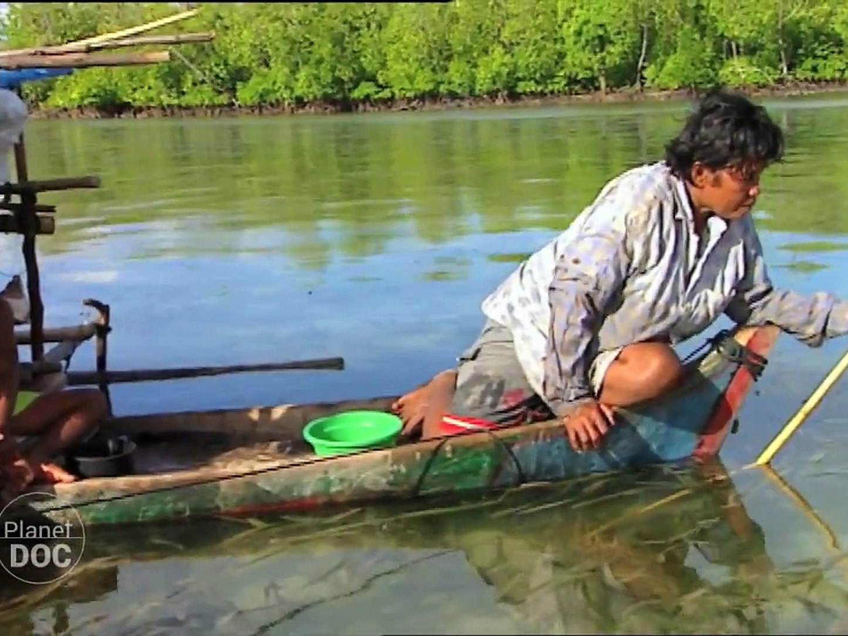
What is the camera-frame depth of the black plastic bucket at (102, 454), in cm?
407.4
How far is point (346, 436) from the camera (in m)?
4.203
